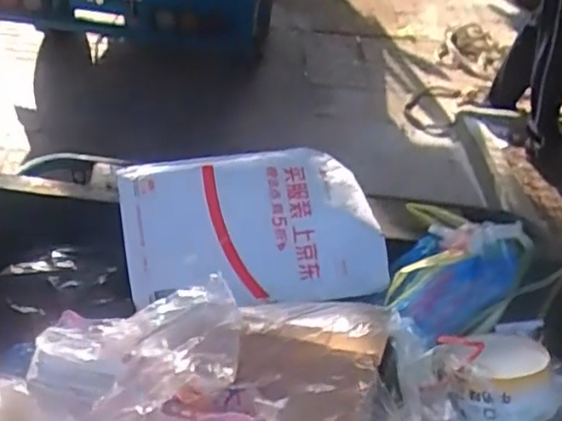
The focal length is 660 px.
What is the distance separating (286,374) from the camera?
0.895 metres

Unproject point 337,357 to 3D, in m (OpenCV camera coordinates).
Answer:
(0.076, 0.198, 0.887)

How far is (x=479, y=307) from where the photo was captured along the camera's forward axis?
1044 mm

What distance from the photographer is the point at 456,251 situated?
3.415ft

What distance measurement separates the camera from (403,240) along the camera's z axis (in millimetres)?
1114

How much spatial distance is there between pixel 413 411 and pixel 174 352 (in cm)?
32.8

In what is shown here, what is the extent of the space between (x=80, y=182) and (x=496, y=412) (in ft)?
2.619

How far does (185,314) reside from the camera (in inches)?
34.63

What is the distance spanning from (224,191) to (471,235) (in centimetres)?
39.8

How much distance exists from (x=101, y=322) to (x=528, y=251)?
27.22 inches

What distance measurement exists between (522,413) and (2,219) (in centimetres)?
89.4

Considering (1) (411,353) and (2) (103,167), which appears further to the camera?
(2) (103,167)

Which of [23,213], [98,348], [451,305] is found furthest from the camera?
[23,213]

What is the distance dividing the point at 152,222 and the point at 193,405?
344 millimetres

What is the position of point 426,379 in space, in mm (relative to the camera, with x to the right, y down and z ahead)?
(201, 236, 923)

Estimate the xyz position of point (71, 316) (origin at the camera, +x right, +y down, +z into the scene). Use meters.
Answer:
(-0.319, 0.162, 0.982)

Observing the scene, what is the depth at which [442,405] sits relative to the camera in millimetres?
887

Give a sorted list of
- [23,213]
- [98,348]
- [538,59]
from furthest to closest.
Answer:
[538,59] → [23,213] → [98,348]

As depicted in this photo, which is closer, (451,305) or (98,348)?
(98,348)

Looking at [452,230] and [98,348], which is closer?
[98,348]

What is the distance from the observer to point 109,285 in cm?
104.1

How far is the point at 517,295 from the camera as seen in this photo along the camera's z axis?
1.076 m

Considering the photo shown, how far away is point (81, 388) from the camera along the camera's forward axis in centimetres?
92.7
